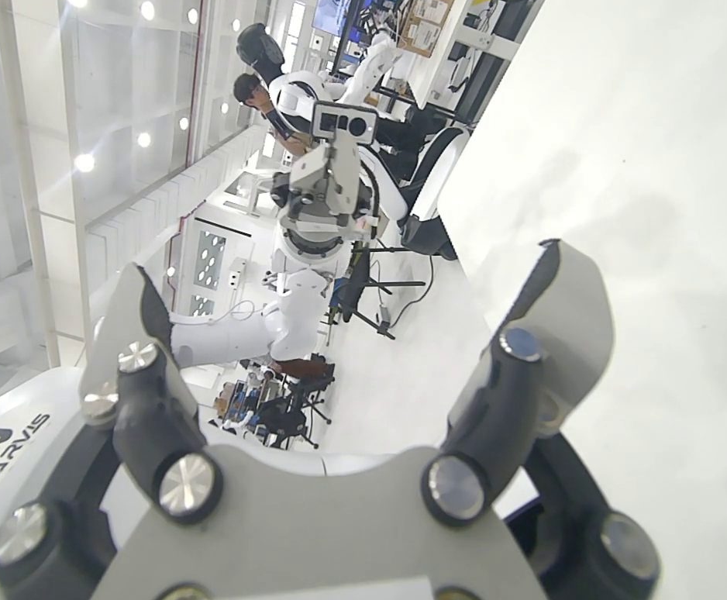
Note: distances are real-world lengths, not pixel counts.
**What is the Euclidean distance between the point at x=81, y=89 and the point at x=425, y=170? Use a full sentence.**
As the crow flies, the point at x=81, y=89 to the point at x=425, y=170 is 386 cm.

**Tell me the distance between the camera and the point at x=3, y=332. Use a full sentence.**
From where the picture was taken, the point at x=3, y=332 is about 356 cm away.

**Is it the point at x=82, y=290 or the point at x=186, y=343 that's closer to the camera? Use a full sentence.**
Of the two, the point at x=82, y=290 and the point at x=186, y=343, the one nearest the camera is the point at x=186, y=343.

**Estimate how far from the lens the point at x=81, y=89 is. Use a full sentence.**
The depth of the point at x=81, y=89 is 313 cm.

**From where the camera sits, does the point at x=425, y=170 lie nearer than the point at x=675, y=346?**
No.

